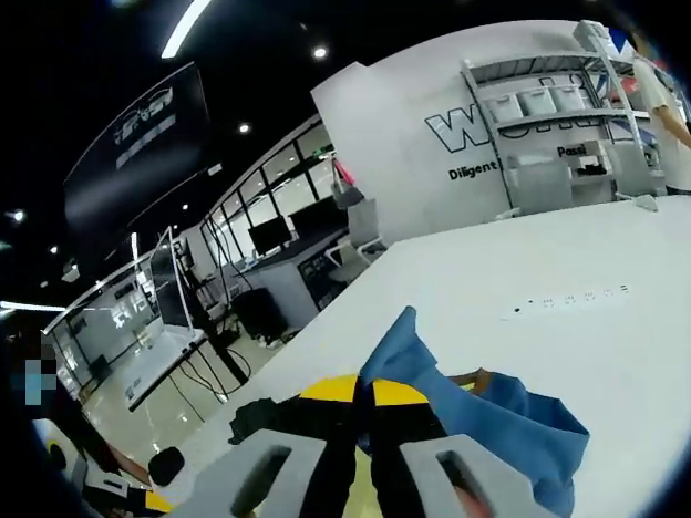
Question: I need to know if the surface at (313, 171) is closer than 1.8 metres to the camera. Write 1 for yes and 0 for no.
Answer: 0

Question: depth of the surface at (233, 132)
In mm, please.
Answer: 3039

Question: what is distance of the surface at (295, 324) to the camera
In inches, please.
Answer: 92.7

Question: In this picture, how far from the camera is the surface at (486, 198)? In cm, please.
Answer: 208.7

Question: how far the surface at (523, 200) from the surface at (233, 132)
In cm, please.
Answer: 390.5

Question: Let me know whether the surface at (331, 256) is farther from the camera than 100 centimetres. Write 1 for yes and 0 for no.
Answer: 1

